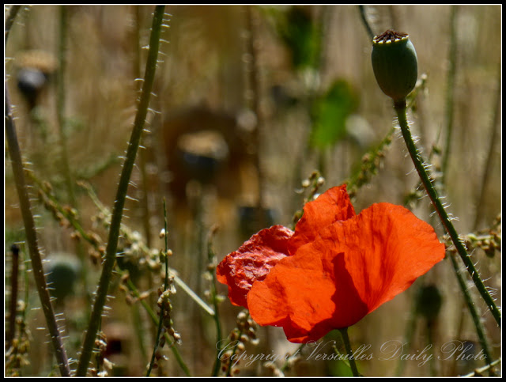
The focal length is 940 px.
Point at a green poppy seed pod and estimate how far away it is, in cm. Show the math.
Pixel: (394, 64)
Endpoints: (389, 29), (401, 104)
Span in the image = sqrt((401 - 389)^2 + (104 - 29)^2) = 76 px
Actual span ≈ 1.8 cm
Depth = focal length * actual span / span in the image = 940 * 1.8 / 76 = 22.3 cm
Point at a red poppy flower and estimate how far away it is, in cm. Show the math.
Pixel: (329, 265)
Endpoints: (229, 295), (435, 235)
Span in the image = sqrt((435 - 229)^2 + (295 - 235)^2) = 215 px
Actual span ≈ 5.3 cm
Depth = focal length * actual span / span in the image = 940 * 5.3 / 215 = 23.2 cm
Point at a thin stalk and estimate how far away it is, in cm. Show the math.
Pixel: (121, 192)
Endpoints: (83, 376), (162, 5)
Span in the image = sqrt((162 - 83)^2 + (376 - 5)^2) = 379 px
Actual span ≈ 9.5 cm
Depth = focal length * actual span / span in the image = 940 * 9.5 / 379 = 23.6 cm
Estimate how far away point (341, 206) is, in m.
0.239
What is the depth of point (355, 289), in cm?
23.4
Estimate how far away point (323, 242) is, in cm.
22.9
